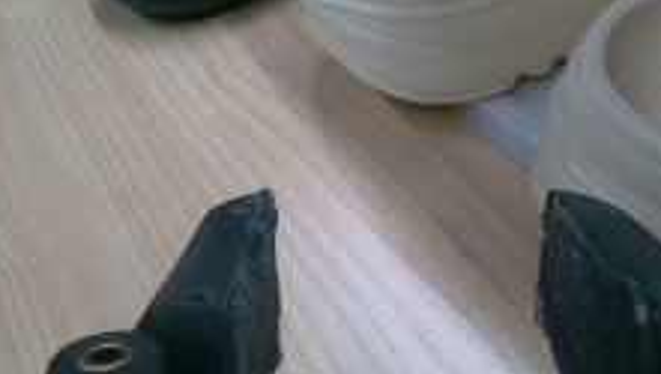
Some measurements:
Which one's further back, the spot at (378, 339) or the spot at (46, 67)?
the spot at (46, 67)
distance from camera to the spot at (237, 300)?
about 76 mm
which is deeper the spot at (285, 231) or the spot at (100, 22)
the spot at (100, 22)
